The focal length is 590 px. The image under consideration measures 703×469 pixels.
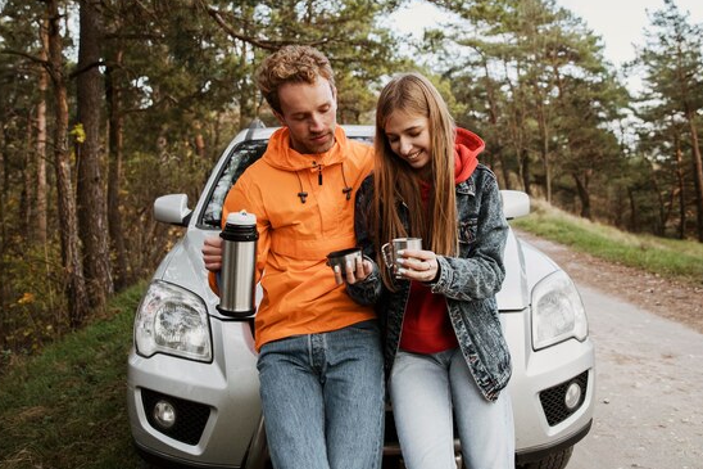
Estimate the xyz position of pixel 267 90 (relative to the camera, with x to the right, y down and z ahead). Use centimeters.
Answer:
(-31, -53, 217)

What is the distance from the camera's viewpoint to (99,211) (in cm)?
795

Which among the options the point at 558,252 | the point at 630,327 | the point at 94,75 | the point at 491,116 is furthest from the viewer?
the point at 491,116

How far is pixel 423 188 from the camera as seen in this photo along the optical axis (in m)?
2.14

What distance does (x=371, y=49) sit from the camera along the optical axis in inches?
337

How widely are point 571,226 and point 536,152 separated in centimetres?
1575

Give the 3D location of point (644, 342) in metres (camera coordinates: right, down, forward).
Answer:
(2.84, 1.04, 5.61)

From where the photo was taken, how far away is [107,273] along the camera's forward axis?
8.02m

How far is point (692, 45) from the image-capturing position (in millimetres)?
25480

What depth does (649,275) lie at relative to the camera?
949 centimetres

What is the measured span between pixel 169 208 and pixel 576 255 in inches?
408

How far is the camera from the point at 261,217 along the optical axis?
2191mm

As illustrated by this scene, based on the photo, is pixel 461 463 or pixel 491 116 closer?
pixel 461 463

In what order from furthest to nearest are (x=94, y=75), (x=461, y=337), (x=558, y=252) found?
1. (x=558, y=252)
2. (x=94, y=75)
3. (x=461, y=337)

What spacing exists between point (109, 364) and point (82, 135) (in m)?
3.75

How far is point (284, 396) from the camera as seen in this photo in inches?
76.1

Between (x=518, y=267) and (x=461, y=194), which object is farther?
(x=518, y=267)

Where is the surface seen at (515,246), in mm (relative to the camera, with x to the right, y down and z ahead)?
(811, 57, 2883)

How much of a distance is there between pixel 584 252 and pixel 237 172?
10219mm

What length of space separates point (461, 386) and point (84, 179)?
283 inches

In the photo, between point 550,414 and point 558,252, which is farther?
point 558,252

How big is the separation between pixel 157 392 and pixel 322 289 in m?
0.78

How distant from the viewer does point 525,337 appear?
230 centimetres
